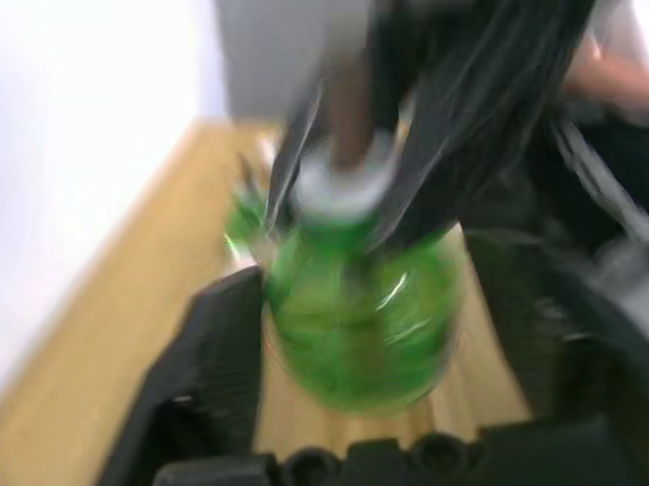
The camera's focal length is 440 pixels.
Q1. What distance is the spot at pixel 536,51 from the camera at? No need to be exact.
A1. Approximately 8cm.

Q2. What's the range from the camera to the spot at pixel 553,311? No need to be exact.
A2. I'd say 7cm.

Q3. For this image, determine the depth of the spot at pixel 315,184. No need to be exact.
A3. About 9cm.

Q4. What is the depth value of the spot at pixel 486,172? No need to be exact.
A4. 8cm or so.

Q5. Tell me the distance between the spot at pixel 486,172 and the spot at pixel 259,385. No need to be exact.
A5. That's roughly 6cm.

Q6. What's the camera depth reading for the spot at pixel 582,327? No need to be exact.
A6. It's 7cm away.

